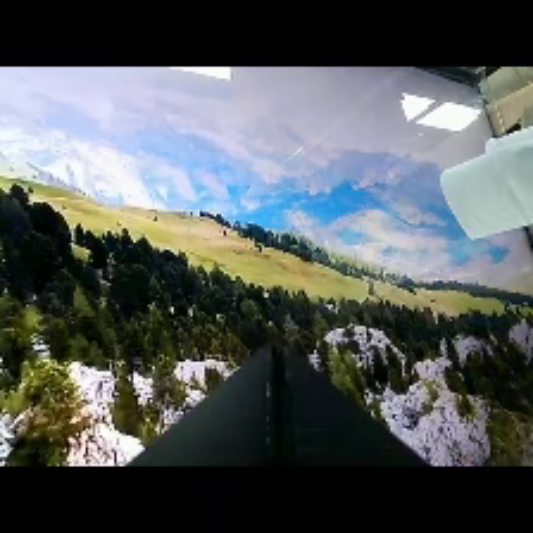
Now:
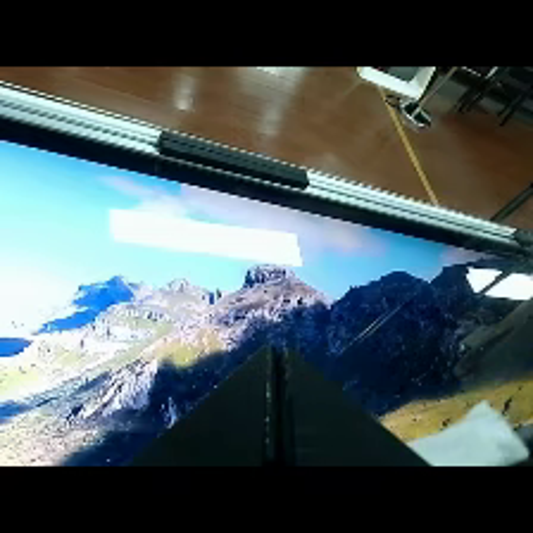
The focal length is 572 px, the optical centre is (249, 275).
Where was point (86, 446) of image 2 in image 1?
out of view
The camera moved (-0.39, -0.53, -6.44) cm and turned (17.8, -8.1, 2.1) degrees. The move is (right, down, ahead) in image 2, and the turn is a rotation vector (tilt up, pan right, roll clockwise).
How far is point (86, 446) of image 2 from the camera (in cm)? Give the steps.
Match in image 1: out of view, so can't triangulate
Depth ≈ 55.6 cm
